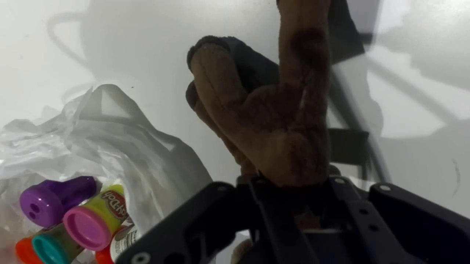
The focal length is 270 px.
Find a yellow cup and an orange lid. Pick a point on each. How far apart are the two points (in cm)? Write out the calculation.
Yellow cup: pixel (93, 219), depth ≈ 25.8 cm
Orange lid: pixel (26, 248), depth ≈ 31.7 cm
Difference in the image plane ≈ 12.2 cm
Depth difference = 31.7 - 25.8 = 5.9 cm
Distance = sqrt(difference in the image plane^2 + depth difference^2) = sqrt(12.2^2 + 5.9^2) = 13.6 cm
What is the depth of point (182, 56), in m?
0.220
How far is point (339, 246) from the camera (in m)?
0.089
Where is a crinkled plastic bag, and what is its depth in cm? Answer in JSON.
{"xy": [100, 141], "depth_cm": 21.1}
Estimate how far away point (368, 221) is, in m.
0.092
